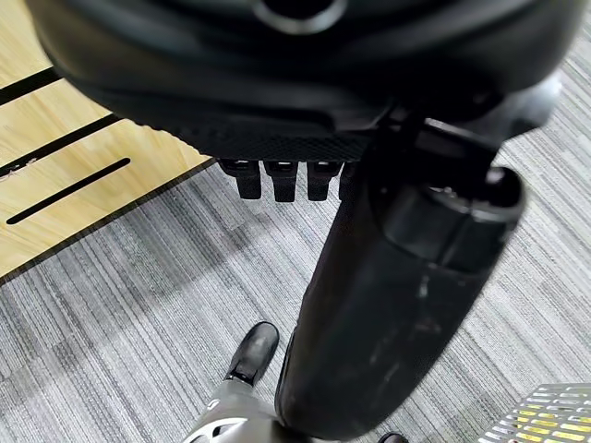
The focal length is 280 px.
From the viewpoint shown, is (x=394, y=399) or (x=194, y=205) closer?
(x=394, y=399)

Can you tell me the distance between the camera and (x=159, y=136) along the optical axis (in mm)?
476

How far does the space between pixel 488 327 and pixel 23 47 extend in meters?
0.907

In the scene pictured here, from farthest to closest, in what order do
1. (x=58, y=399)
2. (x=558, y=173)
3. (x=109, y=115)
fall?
(x=558, y=173) > (x=58, y=399) > (x=109, y=115)

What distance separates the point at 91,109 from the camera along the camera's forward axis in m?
0.366

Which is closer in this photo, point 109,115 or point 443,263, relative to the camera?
point 443,263

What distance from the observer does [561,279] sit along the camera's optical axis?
2.416 ft

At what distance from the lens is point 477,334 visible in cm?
66.3

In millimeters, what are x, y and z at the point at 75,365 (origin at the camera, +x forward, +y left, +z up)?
(556, 460, -262)

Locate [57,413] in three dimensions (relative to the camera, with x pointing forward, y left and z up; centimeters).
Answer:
(53.0, 47.7, -34.6)

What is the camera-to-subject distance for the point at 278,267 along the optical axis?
0.650 m

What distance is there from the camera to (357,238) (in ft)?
0.199

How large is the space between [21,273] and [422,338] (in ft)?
2.678

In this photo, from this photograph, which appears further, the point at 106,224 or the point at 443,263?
the point at 106,224

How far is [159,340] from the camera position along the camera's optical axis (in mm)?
582

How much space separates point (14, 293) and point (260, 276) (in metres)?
0.501

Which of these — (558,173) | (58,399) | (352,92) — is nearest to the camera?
(352,92)

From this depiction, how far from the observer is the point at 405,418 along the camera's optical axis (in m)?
0.592

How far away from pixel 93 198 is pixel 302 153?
57.1 cm

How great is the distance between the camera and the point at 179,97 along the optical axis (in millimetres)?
52

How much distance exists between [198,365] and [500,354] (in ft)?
2.216

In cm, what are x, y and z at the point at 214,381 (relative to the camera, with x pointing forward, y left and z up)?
(57.4, 19.0, -30.3)

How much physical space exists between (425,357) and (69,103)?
45.8 cm
